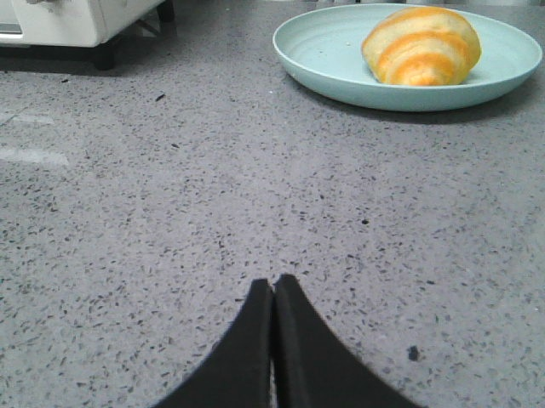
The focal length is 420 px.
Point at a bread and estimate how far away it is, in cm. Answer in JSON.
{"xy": [421, 44], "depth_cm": 28.5}
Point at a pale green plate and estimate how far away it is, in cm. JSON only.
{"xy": [331, 47], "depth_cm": 38.8}
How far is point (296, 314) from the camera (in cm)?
9.1
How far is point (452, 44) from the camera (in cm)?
28.9
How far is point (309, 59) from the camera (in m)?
0.363
